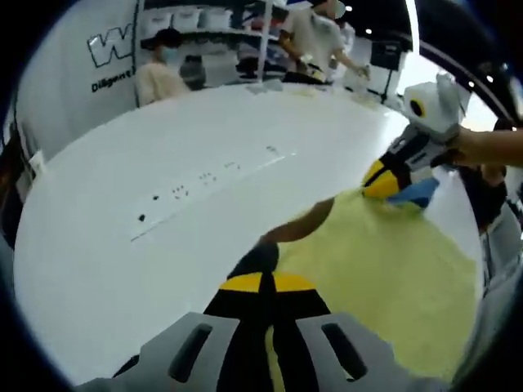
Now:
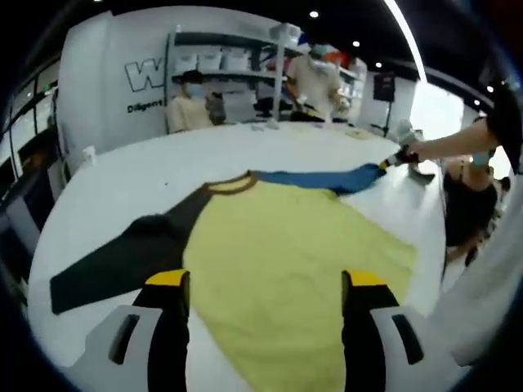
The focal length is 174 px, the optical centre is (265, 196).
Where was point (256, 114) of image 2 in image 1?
[239, 76]
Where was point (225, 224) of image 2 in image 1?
hidden
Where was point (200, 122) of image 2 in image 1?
[176, 88]
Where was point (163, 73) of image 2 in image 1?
[130, 41]
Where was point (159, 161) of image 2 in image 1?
[123, 156]
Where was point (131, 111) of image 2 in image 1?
[96, 89]
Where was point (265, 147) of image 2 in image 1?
[287, 117]
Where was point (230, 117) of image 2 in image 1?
[210, 80]
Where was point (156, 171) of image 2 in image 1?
[118, 181]
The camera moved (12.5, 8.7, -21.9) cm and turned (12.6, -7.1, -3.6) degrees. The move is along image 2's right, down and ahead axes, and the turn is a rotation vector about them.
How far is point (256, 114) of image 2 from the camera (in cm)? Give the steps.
Same point in image 1: (239, 76)
Lens distortion: too large to triangulate
Estimated depth ~ 216.2 cm
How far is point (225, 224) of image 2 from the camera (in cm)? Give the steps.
Same point in image 1: hidden, so can't triangulate
Estimated depth ~ 29.3 cm
